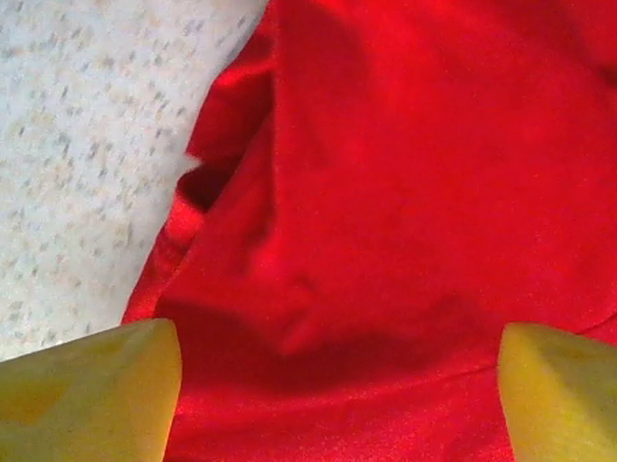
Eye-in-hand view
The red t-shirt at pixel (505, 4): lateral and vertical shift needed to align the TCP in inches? The move is 2.0 in right and 1.5 in up.
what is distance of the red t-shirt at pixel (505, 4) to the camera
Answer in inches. I'd estimate 6.6 in.
